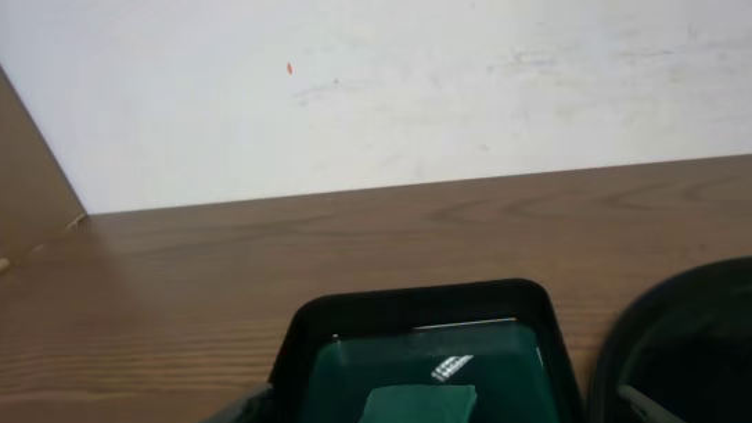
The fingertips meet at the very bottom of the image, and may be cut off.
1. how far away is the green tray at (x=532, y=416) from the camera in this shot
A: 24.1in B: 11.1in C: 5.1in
B
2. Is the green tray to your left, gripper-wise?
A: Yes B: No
B
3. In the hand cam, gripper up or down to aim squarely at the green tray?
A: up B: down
B
